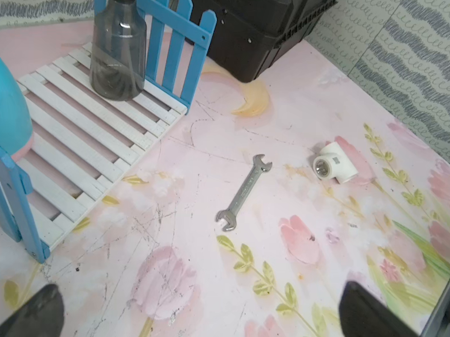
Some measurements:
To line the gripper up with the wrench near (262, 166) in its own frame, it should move 4 inches to the right and 6 inches down.
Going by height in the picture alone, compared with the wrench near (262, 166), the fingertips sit lower.
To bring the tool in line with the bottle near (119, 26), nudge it left.
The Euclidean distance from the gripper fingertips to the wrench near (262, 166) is 15 inches.
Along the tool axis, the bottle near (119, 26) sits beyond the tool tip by 13 inches.
